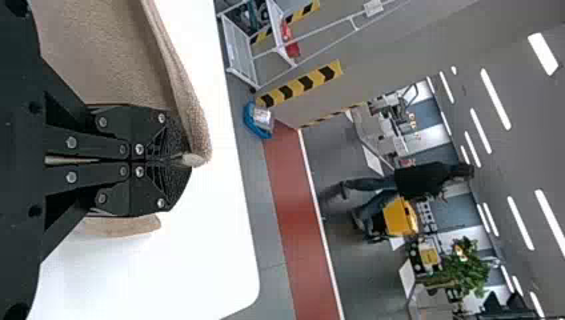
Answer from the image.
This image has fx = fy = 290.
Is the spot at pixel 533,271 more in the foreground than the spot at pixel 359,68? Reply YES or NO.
NO

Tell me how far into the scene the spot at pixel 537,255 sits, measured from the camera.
roughly 6.27 m

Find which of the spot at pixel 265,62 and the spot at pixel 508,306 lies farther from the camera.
the spot at pixel 508,306

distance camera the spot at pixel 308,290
roughly 2.34 m

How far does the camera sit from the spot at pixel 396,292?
roughly 5.09 m

